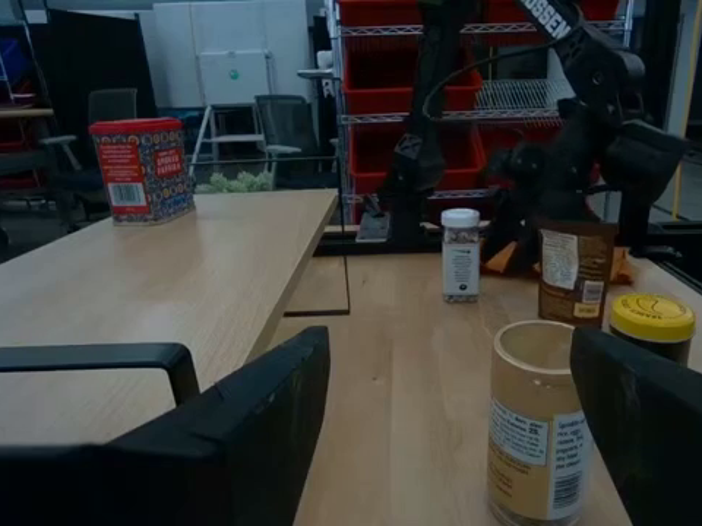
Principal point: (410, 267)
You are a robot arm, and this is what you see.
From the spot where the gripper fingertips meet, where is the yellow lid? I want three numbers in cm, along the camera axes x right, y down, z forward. [13.9, 1.3, 18.2]
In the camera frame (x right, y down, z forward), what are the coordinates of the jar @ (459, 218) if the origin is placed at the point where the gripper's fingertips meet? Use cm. [4.7, -7.4, 42.9]
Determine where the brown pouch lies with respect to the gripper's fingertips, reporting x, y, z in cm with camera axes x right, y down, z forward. [13.7, -4.0, 30.8]
